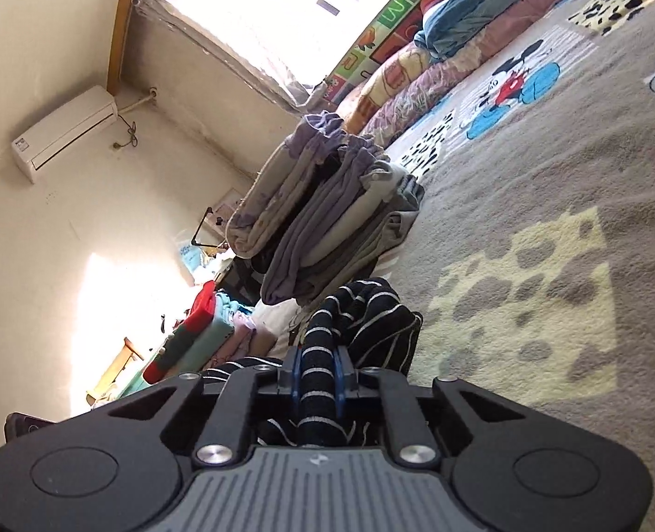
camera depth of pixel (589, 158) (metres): 0.2
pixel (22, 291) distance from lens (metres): 1.4
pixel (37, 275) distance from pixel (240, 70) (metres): 1.6
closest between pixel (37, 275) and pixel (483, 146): pixel (483, 146)
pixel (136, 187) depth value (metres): 2.0
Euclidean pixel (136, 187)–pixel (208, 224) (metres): 0.6
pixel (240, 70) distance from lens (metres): 1.6
